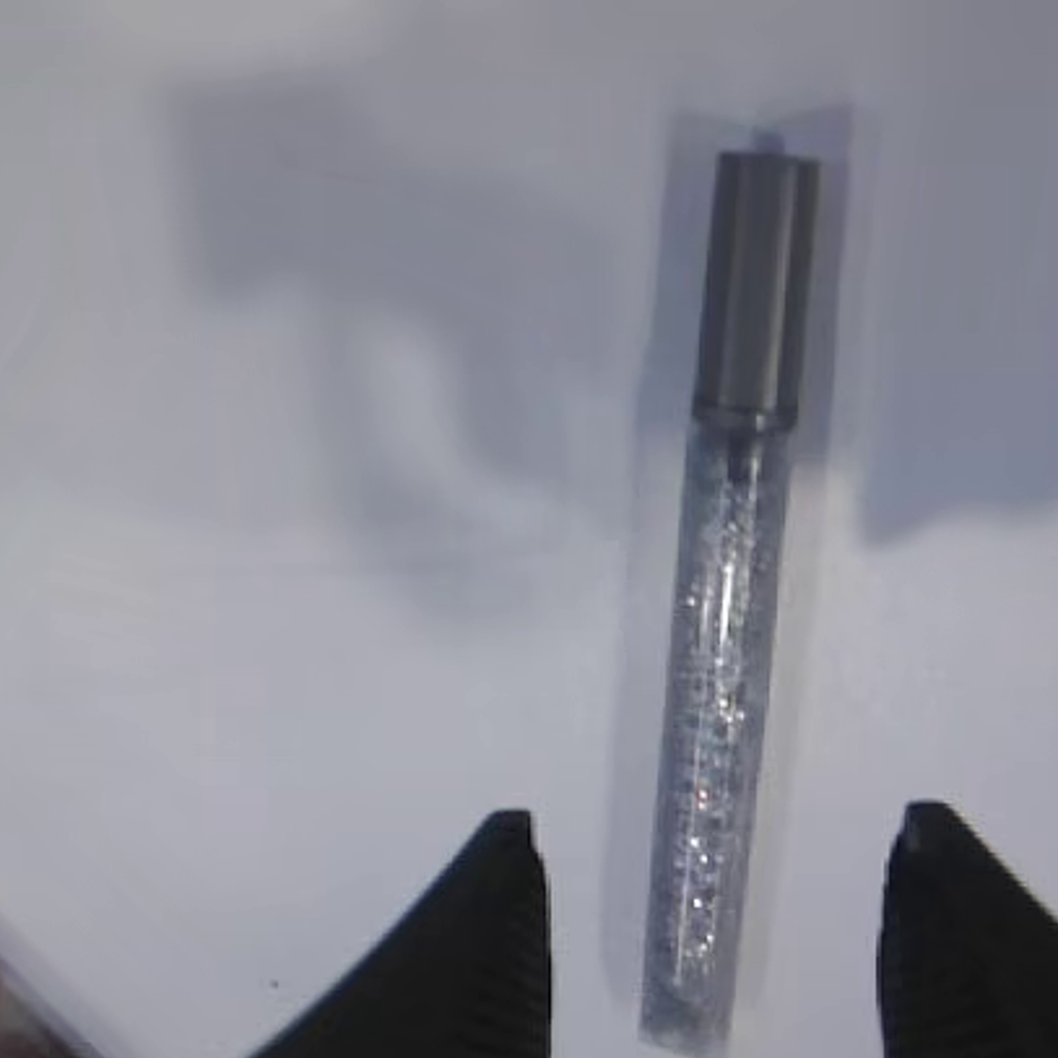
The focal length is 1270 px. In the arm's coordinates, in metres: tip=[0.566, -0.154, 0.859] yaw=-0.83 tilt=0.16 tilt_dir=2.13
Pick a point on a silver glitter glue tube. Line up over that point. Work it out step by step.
Silver glitter glue tube: at (747, 401)
Spot straight below the gripper: (769, 587)
Error right in the image ~ -0.003 m
Error up in the image ~ 0.028 m
Image right, in the arm's axes = (cos(yaw), sin(yaw)) = (cos(-0.83), sin(-0.83)) = (0.675, -0.738)
Image up, in the arm's axes = (-sin(yaw), cos(yaw)) = (0.738, 0.675)
Move = error right * image right + error up * image up = -0.003 * (0.675, -0.738) + 0.028 * (0.738, 0.675) = (0.019, 0.021) m
Goal = tip + move = (0.566, -0.154) + (0.019, 0.021) = (0.585, -0.133) m
Length of the move = sqrt(0.019**2 + 0.021**2) = 0.028 m
Lined up before the move (within 0.02 m)? 0.028 >= 0.02, so no
